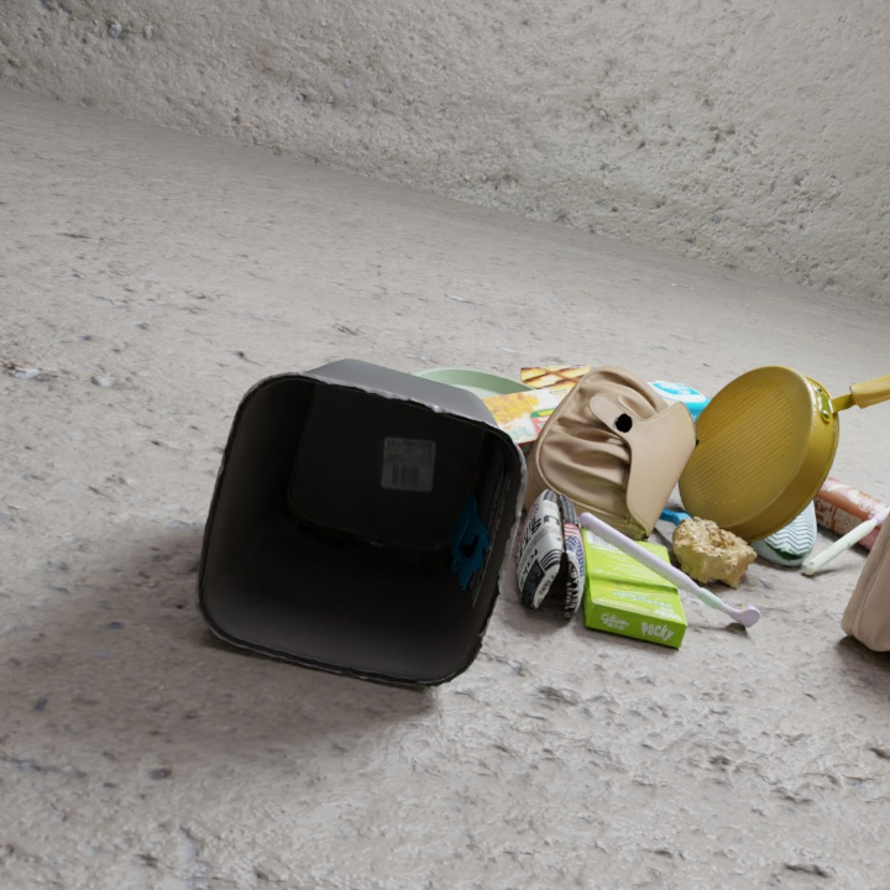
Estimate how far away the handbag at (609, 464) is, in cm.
114.0
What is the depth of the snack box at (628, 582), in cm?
100.9
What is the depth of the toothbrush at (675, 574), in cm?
99.6
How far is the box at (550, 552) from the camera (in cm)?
99.1
